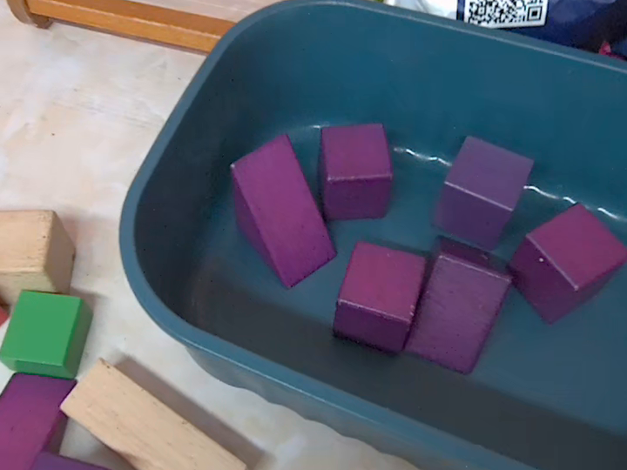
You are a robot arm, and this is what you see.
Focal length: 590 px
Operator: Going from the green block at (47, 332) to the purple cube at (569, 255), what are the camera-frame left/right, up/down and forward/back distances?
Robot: Right by 212 mm, then up by 29 mm, then back by 14 mm.
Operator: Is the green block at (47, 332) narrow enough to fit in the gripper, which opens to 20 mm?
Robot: No.
